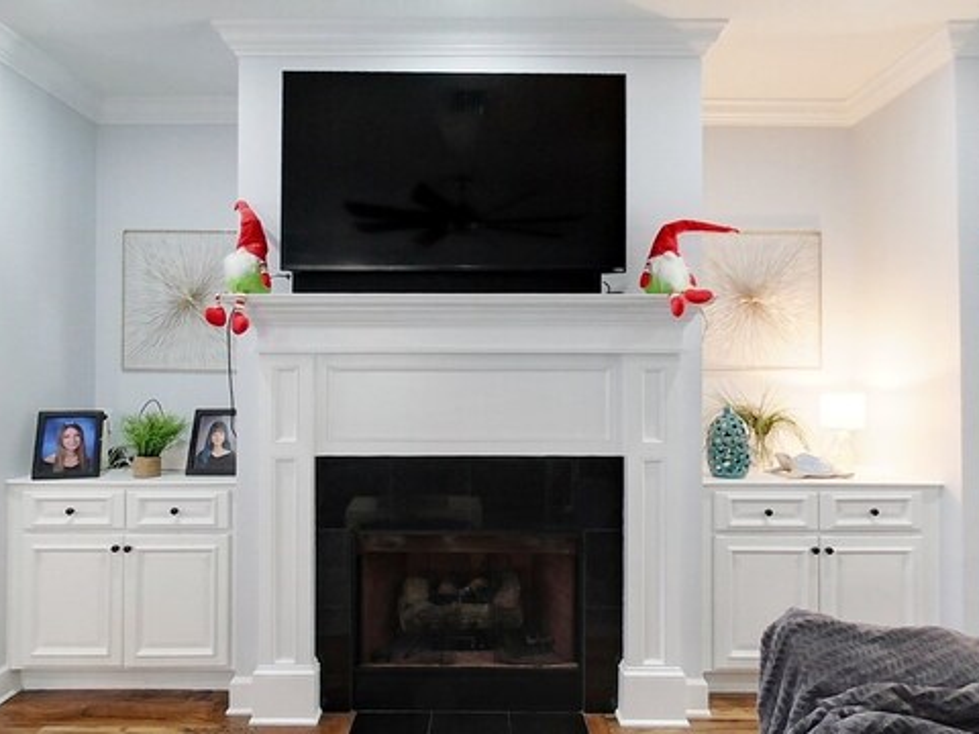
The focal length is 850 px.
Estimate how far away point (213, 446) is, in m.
3.564
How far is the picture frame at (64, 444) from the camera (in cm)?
344.4
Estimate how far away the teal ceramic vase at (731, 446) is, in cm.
346.1
